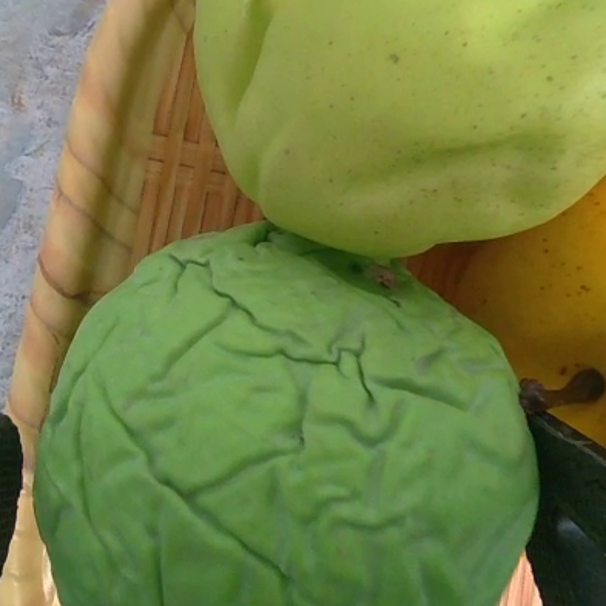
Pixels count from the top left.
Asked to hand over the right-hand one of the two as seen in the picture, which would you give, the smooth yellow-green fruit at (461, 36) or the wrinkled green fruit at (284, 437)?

The smooth yellow-green fruit

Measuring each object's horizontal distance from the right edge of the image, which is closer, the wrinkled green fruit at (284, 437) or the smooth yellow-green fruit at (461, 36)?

The smooth yellow-green fruit

